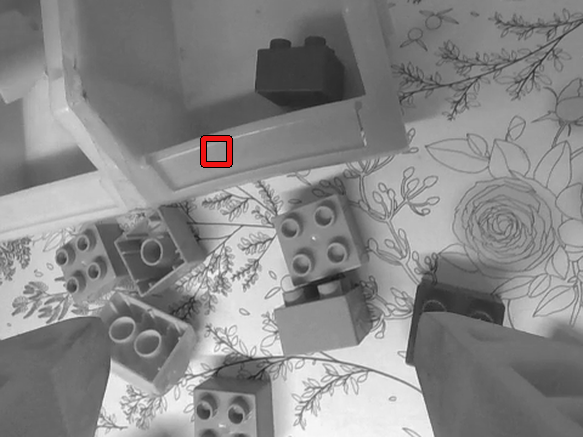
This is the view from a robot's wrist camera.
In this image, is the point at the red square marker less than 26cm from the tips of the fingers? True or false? true
